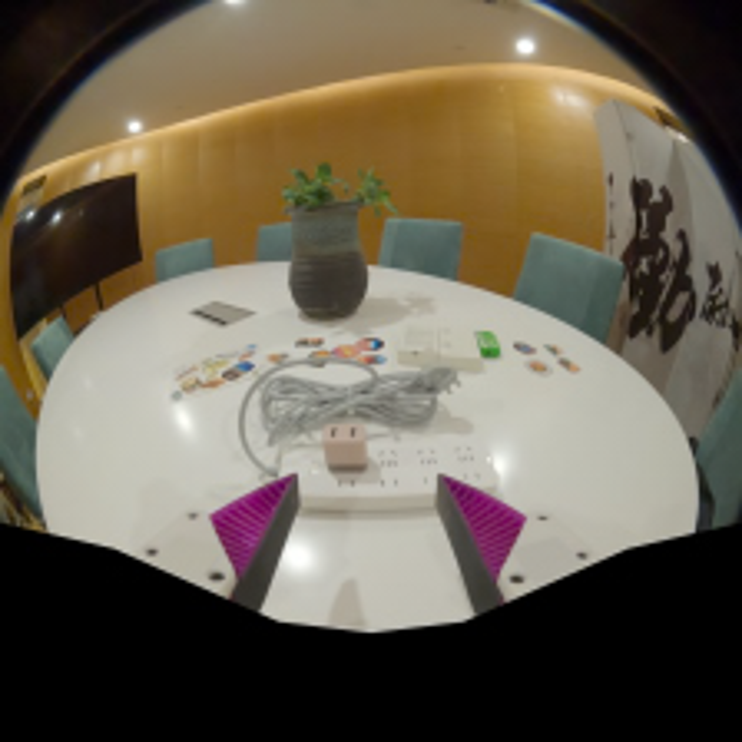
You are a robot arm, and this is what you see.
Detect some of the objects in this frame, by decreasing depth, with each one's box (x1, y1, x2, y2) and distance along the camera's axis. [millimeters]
teal chair: [255, 222, 292, 262]; 1660 mm
teal chair: [156, 238, 215, 282]; 1640 mm
teal chair: [378, 219, 464, 278]; 1416 mm
teal chair: [513, 232, 623, 344]; 899 mm
gray notebook: [192, 301, 255, 325]; 806 mm
green potted plant: [282, 162, 398, 318]; 617 mm
green box: [474, 331, 500, 358]; 558 mm
white power strip: [398, 325, 484, 371]; 516 mm
colorful sticker: [527, 361, 553, 378]; 493 mm
gray coiled cable: [238, 358, 457, 477]; 358 mm
white power strip: [282, 437, 497, 510]; 276 mm
pink power adapter: [321, 424, 368, 470]; 264 mm

